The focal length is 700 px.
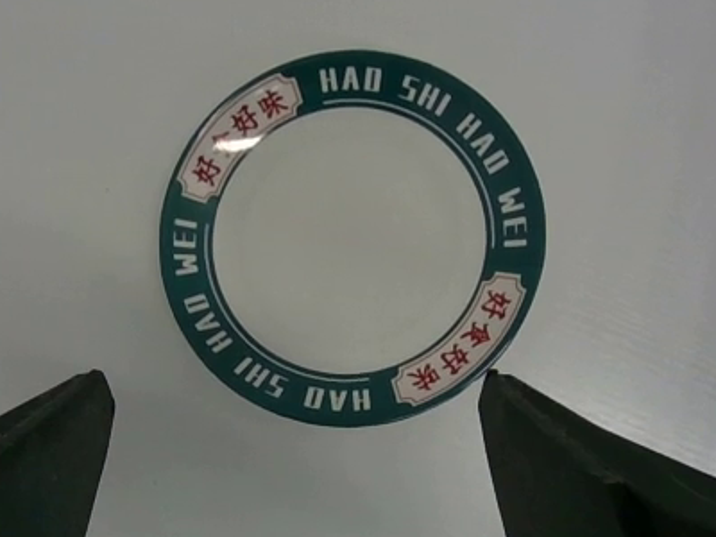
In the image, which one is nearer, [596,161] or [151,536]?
[151,536]

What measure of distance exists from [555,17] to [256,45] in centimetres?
15.2

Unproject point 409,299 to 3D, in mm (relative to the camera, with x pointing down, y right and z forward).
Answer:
(15, 24, 331)

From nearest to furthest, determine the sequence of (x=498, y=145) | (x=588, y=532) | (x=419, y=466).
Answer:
(x=588, y=532)
(x=419, y=466)
(x=498, y=145)

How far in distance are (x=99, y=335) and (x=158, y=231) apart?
6.0cm

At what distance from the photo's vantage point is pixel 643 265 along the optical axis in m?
0.329

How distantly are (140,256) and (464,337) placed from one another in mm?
165

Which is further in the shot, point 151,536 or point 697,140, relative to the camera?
point 697,140

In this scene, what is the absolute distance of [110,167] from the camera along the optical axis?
0.361 m

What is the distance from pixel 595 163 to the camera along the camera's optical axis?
0.341 m

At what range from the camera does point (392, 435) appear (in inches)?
12.59

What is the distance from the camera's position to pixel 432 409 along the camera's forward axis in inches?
12.61

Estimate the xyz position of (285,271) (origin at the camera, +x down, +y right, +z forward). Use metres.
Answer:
(0.002, -0.035, 0.339)

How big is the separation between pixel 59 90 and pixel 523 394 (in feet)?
1.092

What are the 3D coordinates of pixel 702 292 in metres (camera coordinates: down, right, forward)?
(0.011, 0.156, 0.325)

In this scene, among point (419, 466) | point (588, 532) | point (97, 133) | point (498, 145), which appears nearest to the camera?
point (588, 532)

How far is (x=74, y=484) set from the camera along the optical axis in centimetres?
12.6

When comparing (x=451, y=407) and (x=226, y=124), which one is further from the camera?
(x=226, y=124)

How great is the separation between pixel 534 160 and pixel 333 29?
0.402 feet

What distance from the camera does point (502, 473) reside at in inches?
5.33

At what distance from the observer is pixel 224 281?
1.112ft

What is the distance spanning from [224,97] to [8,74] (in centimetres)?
12.5

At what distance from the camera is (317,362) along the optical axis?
0.327 m
